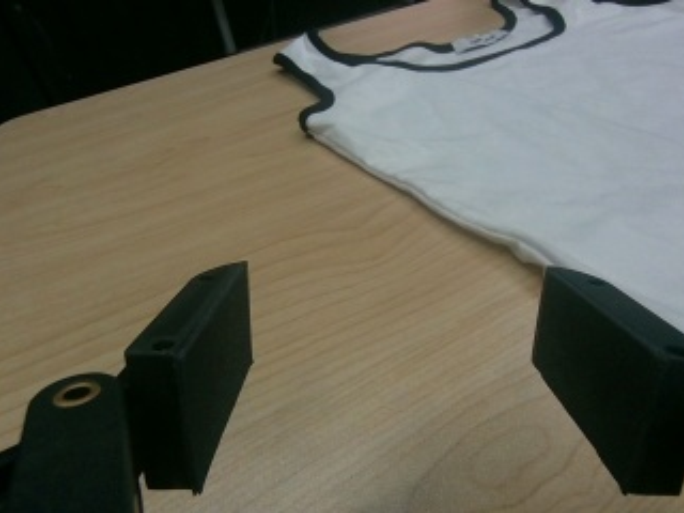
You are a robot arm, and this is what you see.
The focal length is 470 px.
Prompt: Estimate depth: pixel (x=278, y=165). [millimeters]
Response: 278 mm

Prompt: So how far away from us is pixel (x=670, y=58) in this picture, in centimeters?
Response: 30.4 cm

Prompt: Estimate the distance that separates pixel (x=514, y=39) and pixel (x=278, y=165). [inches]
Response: 9.6 in

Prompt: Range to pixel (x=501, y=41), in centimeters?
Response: 38.4 cm

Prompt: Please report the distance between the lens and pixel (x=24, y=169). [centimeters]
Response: 33.8 cm

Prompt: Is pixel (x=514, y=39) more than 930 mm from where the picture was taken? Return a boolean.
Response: False

